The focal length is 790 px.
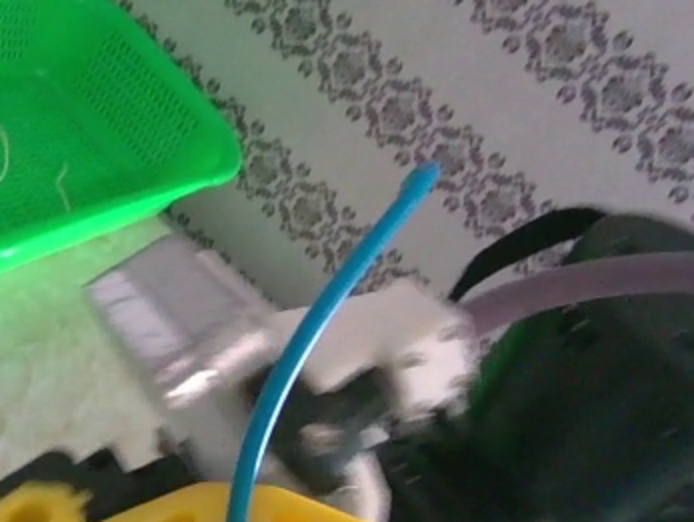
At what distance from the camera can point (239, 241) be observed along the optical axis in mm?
803

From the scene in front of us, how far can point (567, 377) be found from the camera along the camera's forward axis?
18.4cm

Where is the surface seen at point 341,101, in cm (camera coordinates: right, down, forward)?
(-0.7, -14.5, 71.7)

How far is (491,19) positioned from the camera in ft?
2.153

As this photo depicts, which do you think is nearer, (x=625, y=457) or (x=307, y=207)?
(x=625, y=457)

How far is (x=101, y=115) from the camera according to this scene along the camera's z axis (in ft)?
2.417

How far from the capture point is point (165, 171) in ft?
2.345

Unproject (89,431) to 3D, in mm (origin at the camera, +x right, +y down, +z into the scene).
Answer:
(-175, 116, 519)

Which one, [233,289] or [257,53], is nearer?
[233,289]

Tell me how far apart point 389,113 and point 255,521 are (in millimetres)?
649

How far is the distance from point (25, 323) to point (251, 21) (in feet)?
1.140

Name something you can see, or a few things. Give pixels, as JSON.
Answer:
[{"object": "blue cable", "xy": [301, 353]}]

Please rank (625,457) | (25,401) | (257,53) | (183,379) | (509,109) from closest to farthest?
(183,379)
(625,457)
(25,401)
(509,109)
(257,53)

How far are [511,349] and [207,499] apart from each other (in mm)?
125

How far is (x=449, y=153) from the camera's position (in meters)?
0.707

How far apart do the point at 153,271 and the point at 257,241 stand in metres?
0.648

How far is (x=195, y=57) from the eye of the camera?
74.3 cm

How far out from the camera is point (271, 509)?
0.278 ft
